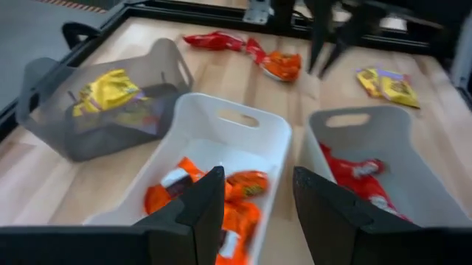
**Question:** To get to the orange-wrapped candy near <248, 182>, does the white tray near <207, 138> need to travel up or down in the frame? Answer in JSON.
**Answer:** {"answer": "down"}

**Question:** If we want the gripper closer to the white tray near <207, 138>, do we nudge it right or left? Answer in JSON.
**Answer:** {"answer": "left"}

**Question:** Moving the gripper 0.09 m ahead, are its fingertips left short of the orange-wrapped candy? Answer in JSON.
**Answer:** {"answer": true}

